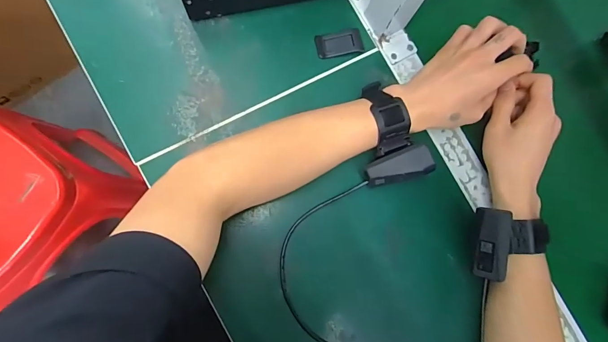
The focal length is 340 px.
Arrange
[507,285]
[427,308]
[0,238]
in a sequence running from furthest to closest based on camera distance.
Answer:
[0,238] → [427,308] → [507,285]

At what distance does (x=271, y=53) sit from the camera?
391 mm

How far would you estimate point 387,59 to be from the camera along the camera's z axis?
0.403 m

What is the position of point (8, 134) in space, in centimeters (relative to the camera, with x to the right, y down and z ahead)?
(-50.7, -6.4, 61.4)

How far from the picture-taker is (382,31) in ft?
1.272

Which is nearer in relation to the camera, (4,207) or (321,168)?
(321,168)

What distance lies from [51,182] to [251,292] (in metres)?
0.473

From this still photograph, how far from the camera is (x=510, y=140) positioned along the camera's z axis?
35.1 cm

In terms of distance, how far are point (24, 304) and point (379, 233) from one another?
305 millimetres

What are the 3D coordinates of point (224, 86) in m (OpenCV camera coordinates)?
(-0.086, -0.093, 0.378)

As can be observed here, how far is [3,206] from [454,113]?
0.729 m

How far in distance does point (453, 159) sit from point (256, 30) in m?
0.274

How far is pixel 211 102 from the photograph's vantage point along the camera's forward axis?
14.68 inches

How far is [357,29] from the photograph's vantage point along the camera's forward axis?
0.399 metres

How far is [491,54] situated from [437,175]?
0.140m

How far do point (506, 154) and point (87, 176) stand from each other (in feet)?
2.345

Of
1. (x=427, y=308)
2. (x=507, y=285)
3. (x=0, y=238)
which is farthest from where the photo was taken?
(x=0, y=238)

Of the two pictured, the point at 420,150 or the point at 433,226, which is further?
the point at 433,226

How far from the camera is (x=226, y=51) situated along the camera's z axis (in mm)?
385

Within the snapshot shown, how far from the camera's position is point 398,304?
1.233 ft

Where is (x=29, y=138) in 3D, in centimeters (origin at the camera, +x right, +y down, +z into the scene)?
(-50.3, -6.1, 65.5)

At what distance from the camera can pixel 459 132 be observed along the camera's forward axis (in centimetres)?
39.8

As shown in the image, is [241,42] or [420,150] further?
[241,42]
